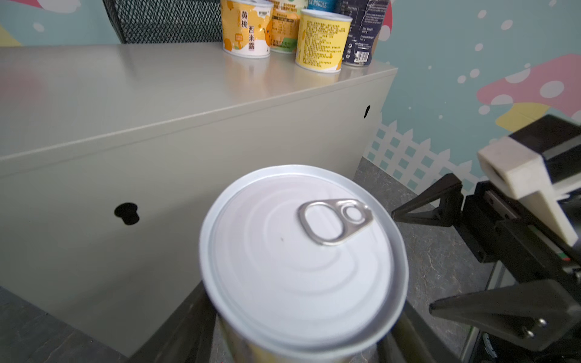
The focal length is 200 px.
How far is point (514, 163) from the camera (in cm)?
13.4
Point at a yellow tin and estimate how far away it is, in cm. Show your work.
Location: (247, 29)
Edge pixels: (222, 29), (271, 29)
Apparent span = 271 - 222 = 49 px
Physical span ~ 7.0 cm
Depth = focal length * physical span / apparent span = 200 * 7.0 / 49 = 28.6 cm
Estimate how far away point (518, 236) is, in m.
0.168
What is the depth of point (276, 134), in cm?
24.1
